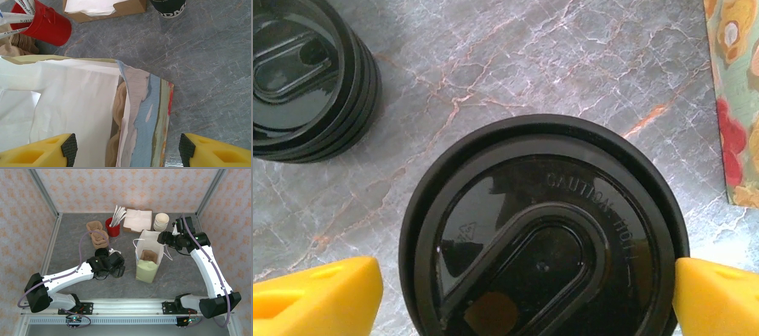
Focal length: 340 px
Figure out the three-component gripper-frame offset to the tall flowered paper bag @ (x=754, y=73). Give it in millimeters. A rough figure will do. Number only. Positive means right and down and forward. 122, -32, 110
